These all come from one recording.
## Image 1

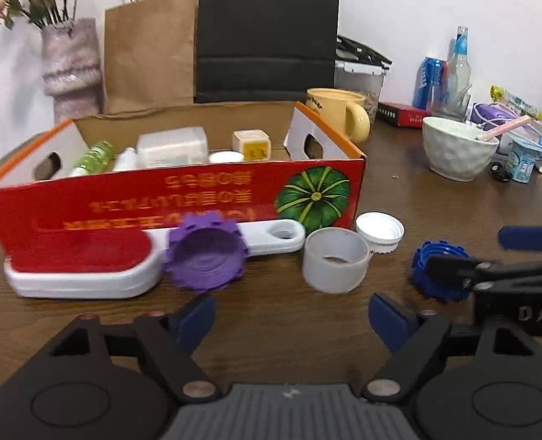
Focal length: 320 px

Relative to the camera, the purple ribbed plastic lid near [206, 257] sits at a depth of twenty centimetres.
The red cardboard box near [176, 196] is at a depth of twenty-two centimetres.
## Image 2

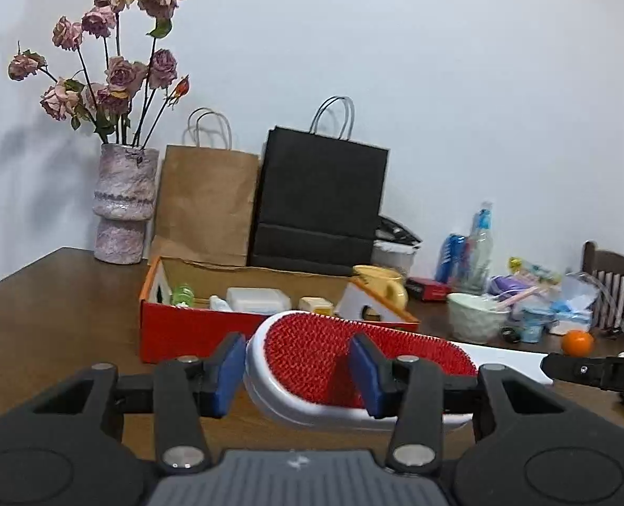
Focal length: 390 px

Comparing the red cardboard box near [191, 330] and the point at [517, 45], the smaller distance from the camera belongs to the red cardboard box near [191, 330].
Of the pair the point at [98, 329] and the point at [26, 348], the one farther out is the point at [98, 329].
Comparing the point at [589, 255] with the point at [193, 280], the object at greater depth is the point at [589, 255].
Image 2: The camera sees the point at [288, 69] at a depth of eighty-five centimetres.
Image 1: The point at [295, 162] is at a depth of twenty-two centimetres.
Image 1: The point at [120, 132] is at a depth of forty centimetres.
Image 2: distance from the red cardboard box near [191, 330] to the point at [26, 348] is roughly nineteen centimetres
